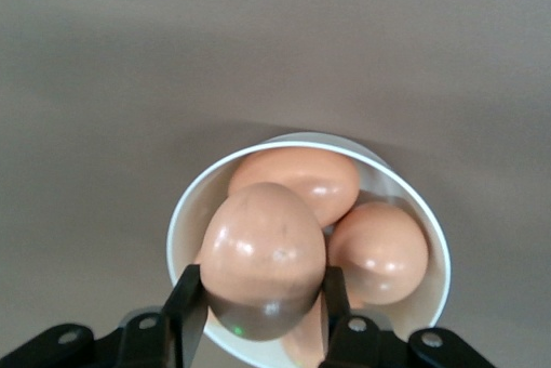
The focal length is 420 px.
From the camera's view, relative to the bowl at x=418, y=311, the egg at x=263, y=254 is on the left.
Along the image's vertical axis, the egg is displaced from the bowl at x=418, y=311 in this direction: up.
